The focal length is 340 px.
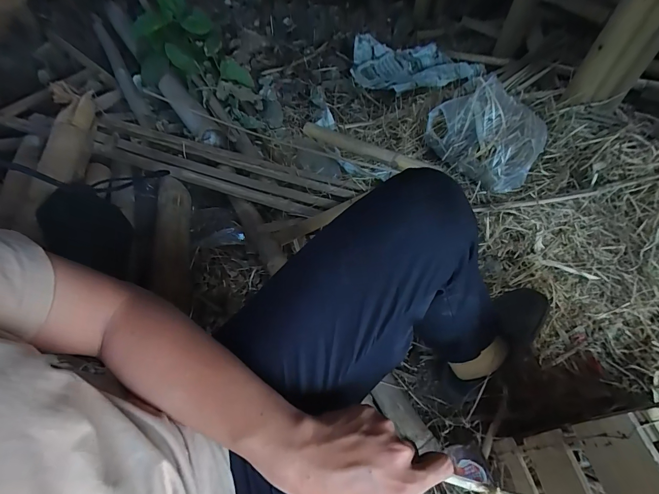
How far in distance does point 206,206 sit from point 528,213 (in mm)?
828

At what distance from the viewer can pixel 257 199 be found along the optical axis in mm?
829

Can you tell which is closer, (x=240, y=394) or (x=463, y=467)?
(x=240, y=394)

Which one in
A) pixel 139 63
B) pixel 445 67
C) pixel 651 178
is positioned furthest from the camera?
pixel 445 67

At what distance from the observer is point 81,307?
299mm

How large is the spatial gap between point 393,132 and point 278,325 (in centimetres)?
85.9

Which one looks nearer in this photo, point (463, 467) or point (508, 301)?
point (463, 467)

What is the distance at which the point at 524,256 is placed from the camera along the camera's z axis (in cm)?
81.3

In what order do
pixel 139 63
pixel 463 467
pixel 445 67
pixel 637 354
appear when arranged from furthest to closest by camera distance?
pixel 445 67
pixel 139 63
pixel 637 354
pixel 463 467

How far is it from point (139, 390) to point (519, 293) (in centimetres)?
71.9

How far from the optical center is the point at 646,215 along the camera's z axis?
2.872 feet

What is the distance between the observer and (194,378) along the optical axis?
12.37 inches

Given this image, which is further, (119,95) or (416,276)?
(119,95)

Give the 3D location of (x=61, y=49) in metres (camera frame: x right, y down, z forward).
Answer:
(-0.920, -0.676, 1.149)

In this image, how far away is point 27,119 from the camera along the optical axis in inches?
33.05

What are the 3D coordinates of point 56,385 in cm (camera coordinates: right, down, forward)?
(-18.9, 9.6, 23.2)

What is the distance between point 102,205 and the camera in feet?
2.24

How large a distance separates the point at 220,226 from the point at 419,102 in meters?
0.69

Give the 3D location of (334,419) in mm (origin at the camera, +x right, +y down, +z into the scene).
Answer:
(5, 157, 305)

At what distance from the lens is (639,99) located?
1260mm

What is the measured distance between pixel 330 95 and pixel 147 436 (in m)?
1.20

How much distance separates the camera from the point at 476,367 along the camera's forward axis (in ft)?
1.89

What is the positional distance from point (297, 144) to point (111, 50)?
80.2 cm
